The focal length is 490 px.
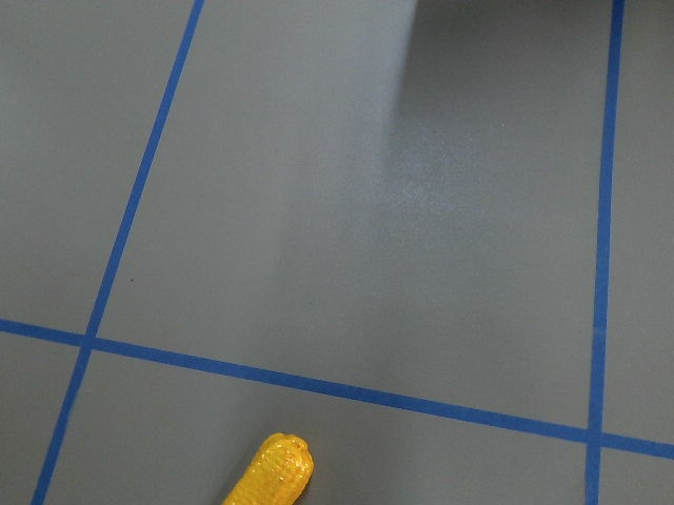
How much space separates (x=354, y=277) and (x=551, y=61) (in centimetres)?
26.6

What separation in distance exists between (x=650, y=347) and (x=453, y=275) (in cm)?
15.6

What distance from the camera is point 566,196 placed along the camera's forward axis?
0.405 metres

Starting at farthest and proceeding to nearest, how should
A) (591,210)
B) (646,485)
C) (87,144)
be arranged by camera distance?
1. (87,144)
2. (591,210)
3. (646,485)

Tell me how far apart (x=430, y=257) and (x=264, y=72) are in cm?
23.4

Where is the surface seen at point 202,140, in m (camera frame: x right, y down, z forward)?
(-0.123, -0.101, 0.445)

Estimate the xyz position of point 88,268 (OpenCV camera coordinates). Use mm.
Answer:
(-215, 16, 420)

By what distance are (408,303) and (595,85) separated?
258 millimetres

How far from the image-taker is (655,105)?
0.419 meters

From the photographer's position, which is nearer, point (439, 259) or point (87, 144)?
point (439, 259)

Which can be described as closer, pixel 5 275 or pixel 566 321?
pixel 566 321

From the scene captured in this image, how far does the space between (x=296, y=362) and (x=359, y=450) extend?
0.082 meters

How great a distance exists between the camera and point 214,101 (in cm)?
45.4

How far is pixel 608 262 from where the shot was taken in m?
0.388

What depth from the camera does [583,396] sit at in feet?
1.194

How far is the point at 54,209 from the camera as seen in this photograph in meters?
0.438

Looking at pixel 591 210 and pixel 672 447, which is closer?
pixel 672 447

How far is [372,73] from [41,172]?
319 millimetres

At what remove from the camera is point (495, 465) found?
356mm

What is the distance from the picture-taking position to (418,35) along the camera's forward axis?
456 millimetres

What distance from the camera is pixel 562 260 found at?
1.285ft

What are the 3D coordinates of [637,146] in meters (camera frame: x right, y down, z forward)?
(0.255, -0.088, 0.411)

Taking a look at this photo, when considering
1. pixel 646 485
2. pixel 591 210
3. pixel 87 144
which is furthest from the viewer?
pixel 87 144
